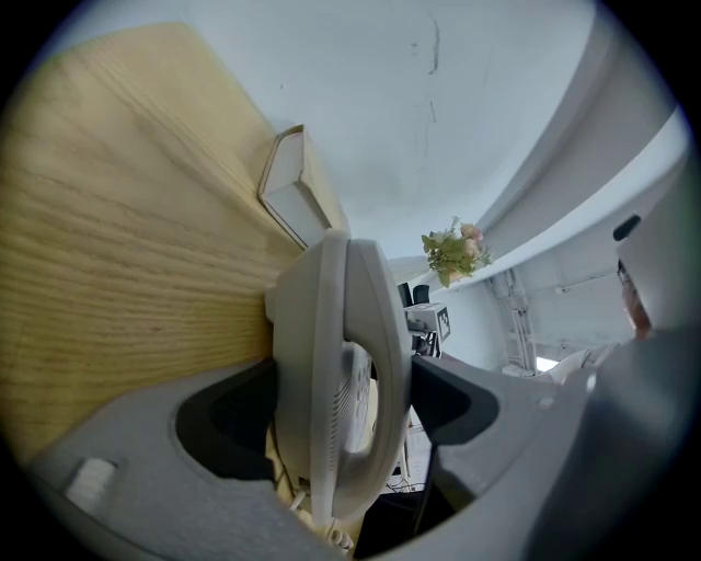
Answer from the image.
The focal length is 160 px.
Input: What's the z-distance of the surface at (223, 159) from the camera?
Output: 9.2 cm.
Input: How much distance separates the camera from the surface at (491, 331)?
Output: 255.9 cm.
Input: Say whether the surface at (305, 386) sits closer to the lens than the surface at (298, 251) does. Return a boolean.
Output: True
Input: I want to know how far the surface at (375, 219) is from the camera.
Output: 47.4 cm.
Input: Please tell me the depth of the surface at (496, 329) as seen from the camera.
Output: 253.3 cm.
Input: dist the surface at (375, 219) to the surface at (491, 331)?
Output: 359.8 cm.
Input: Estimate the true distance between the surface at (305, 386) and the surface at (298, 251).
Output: 15.1 cm.
